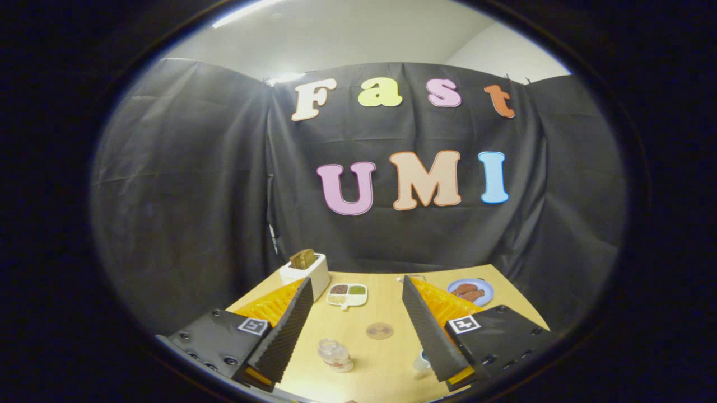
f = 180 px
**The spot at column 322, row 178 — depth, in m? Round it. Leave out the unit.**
0.91

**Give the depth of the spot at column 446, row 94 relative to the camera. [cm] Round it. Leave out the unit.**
74

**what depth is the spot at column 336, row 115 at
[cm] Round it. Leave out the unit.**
85

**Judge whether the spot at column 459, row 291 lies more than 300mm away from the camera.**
yes

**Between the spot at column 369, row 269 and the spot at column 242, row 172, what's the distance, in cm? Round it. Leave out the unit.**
93

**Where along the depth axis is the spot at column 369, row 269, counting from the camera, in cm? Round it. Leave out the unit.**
96

